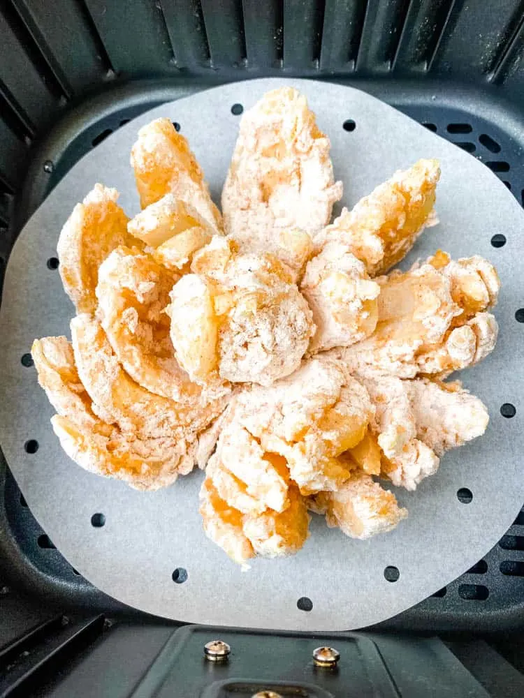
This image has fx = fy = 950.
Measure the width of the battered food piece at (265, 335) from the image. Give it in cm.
16.0cm
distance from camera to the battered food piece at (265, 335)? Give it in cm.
31.6cm
